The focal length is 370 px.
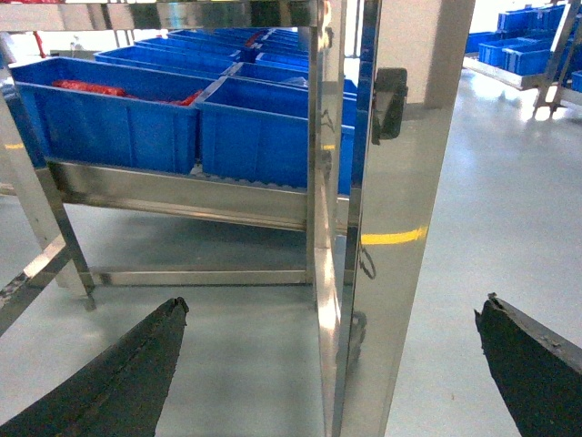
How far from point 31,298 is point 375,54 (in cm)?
78.6

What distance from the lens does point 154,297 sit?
941 millimetres

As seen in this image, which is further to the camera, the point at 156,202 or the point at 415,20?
the point at 156,202

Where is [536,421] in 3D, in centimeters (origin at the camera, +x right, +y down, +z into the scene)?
(5.2, 4.2, 7.9)

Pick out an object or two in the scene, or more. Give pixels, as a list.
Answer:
- bins (109, 122)

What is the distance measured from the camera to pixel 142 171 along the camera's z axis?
84.1cm

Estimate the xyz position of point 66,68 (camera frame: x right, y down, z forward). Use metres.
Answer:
(-0.663, -0.454, 1.041)

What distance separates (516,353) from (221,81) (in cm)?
105.0

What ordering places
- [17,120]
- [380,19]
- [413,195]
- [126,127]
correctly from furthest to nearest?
[126,127], [17,120], [413,195], [380,19]

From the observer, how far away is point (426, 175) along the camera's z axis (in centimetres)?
17.5

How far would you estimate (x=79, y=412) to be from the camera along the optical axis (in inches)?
2.52

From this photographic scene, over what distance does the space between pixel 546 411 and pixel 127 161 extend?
92.8cm

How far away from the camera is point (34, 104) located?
783 millimetres

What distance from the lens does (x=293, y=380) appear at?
0.735 metres

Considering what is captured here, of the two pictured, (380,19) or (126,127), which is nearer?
(380,19)

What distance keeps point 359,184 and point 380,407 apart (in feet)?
0.709

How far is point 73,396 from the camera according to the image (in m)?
0.067

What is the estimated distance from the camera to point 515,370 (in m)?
0.084
